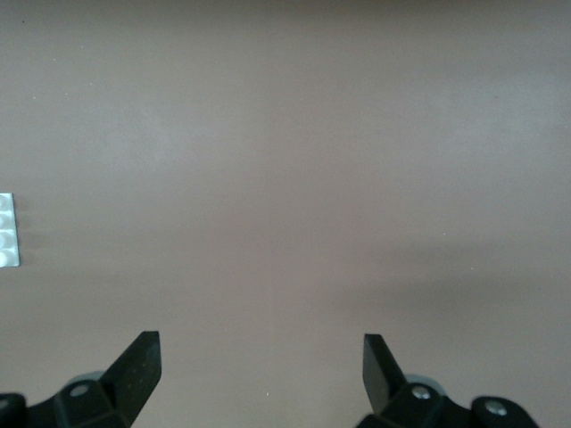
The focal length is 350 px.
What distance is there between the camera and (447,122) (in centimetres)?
56.7

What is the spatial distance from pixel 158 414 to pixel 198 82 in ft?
1.953

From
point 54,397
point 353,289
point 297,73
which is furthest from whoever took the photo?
point 353,289

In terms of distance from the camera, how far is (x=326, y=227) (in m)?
0.588

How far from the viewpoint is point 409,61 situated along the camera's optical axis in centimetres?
55.7

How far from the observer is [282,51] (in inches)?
21.96

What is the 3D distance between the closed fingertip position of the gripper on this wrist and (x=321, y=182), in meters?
0.437

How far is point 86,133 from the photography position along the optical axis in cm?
57.6

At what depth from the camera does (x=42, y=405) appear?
0.343 ft

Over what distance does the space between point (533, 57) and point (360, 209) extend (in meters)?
0.368

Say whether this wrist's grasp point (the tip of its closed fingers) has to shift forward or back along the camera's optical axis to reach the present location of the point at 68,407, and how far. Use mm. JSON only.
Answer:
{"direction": "back", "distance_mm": 65}

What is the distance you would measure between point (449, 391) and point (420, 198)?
0.355 meters

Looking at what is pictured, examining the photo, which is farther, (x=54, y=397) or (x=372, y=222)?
(x=372, y=222)

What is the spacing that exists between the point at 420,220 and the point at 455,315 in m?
0.180

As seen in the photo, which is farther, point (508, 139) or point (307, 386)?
point (307, 386)

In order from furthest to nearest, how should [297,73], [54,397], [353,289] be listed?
1. [353,289]
2. [297,73]
3. [54,397]

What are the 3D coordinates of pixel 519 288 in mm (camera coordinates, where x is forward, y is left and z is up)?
(594, -403, -127)

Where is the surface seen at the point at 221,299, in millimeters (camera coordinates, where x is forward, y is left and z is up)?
(604, 116, -147)

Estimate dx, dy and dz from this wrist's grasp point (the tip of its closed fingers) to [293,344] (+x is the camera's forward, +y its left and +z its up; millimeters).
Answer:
(448, -20, -170)

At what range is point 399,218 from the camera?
585 millimetres

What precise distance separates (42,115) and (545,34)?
0.835 m

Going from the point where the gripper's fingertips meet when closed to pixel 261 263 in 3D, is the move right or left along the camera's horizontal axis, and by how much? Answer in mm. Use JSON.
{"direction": "left", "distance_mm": 34}

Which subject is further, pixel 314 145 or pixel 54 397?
pixel 314 145

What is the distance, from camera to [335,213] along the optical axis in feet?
1.920

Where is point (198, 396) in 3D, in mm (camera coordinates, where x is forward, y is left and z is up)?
(625, 163, -330)

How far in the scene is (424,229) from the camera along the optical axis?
586 millimetres

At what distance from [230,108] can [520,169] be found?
0.494 m
